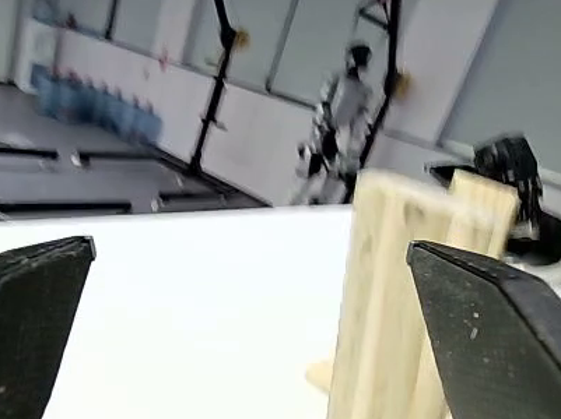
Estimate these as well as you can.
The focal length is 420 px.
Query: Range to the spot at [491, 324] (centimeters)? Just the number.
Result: 6.8
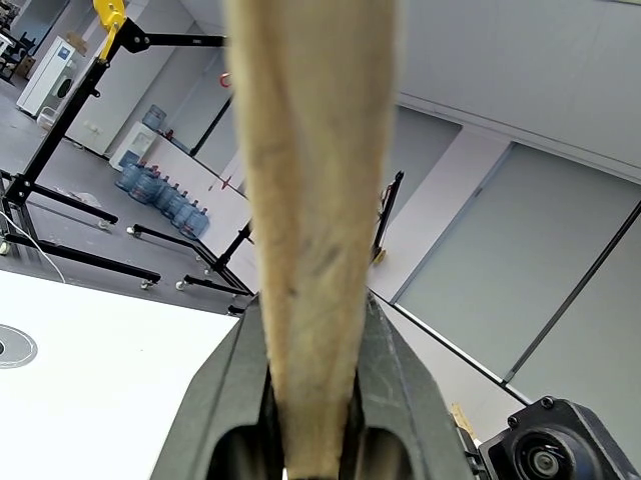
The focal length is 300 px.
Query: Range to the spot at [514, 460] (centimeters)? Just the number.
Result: 16.9
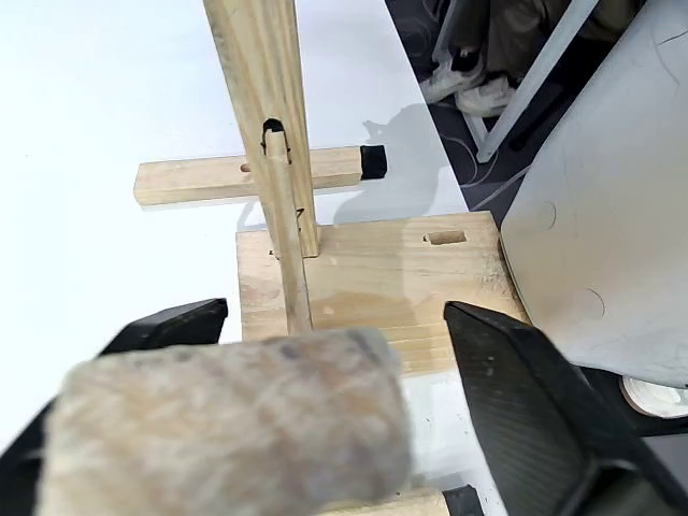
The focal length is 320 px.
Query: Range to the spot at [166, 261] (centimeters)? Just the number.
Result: 29.4
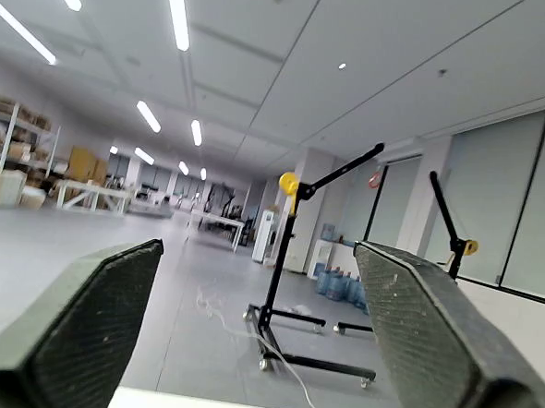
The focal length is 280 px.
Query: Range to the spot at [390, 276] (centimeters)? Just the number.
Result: 7.5
